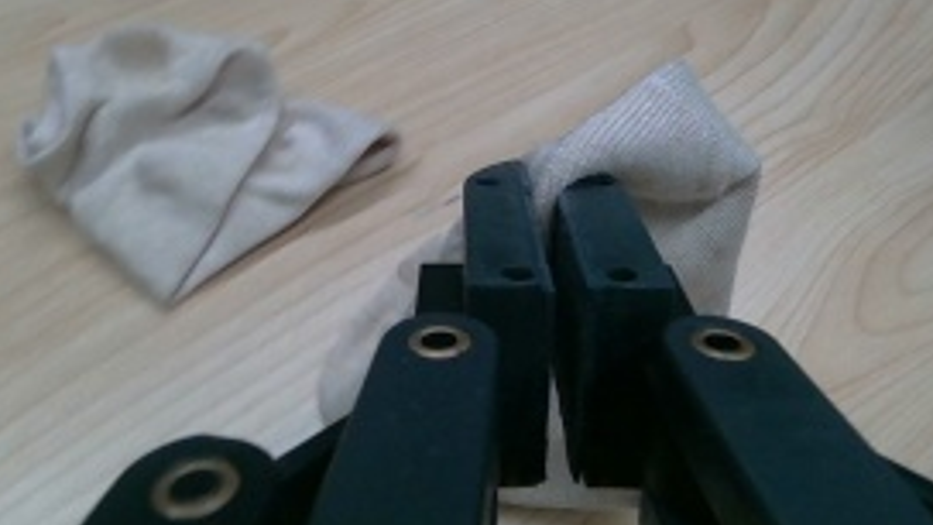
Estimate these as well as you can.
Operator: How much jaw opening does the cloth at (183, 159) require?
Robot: approximately 8.3 centimeters
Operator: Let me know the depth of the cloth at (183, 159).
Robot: approximately 22.1 centimeters
